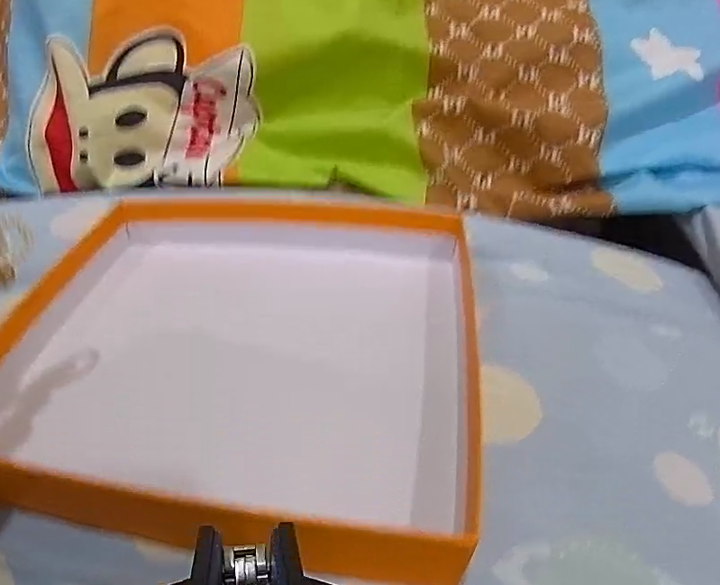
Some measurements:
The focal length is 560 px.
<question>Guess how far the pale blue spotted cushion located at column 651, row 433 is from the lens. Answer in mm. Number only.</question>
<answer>216</answer>
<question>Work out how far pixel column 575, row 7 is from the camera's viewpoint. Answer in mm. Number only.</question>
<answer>399</answer>
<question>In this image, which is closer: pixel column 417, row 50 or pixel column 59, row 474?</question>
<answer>pixel column 59, row 474</answer>
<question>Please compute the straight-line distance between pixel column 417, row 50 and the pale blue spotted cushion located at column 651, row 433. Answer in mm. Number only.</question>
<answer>320</answer>
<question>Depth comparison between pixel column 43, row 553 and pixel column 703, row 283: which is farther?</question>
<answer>pixel column 703, row 283</answer>
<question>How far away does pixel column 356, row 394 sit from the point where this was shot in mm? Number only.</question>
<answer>229</answer>
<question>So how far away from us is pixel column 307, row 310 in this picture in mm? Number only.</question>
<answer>279</answer>
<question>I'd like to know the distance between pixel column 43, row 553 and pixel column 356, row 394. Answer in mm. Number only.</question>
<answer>138</answer>
